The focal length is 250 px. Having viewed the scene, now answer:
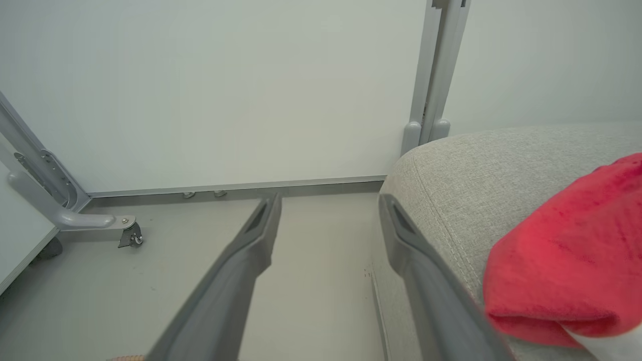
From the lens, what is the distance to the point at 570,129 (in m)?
0.317

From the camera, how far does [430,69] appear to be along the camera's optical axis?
0.545 meters

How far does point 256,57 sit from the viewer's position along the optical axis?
51.8 centimetres

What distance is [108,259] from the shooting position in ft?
2.119

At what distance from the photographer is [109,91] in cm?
55.4

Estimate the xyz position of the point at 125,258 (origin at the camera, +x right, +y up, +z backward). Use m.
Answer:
(-0.528, -0.219, -0.646)

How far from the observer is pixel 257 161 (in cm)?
68.9

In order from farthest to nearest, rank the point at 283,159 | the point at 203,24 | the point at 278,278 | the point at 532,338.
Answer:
1. the point at 283,159
2. the point at 278,278
3. the point at 203,24
4. the point at 532,338

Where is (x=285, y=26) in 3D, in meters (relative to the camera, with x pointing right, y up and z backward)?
(-0.071, 0.299, -0.480)

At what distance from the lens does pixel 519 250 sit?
15.3 cm

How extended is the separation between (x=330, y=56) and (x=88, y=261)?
0.832m

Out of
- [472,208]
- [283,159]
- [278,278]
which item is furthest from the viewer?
[283,159]

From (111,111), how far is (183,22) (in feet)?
0.999

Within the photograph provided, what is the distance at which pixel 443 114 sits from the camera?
61.4 cm

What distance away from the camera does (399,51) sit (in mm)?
517

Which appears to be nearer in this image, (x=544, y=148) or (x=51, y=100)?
(x=544, y=148)

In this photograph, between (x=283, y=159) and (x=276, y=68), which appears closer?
(x=276, y=68)

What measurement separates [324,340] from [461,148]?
419 mm

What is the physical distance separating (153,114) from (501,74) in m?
0.830

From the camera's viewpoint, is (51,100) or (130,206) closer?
(51,100)

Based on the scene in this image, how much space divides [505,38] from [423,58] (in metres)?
0.169

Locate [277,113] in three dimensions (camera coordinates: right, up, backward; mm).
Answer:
(-107, 160, -601)

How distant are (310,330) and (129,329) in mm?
389
